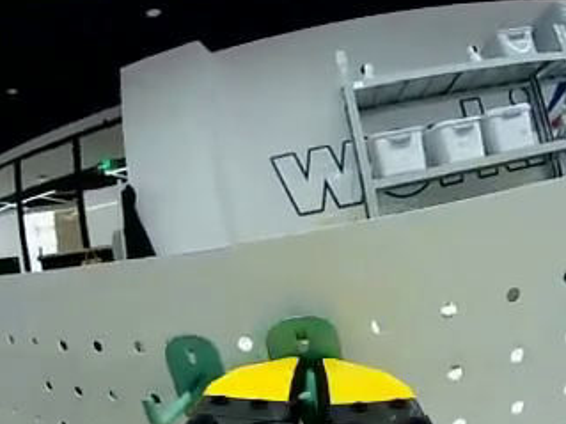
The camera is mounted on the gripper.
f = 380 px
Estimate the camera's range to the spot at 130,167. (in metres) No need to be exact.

2.7

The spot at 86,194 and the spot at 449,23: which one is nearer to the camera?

spot at 449,23

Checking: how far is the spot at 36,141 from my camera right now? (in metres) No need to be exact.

3.7

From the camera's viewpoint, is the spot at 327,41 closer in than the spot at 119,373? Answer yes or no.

no

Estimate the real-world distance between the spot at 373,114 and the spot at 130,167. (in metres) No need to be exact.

1.9

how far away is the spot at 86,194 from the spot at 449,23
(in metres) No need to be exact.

3.8

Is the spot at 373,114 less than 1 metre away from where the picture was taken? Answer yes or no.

no

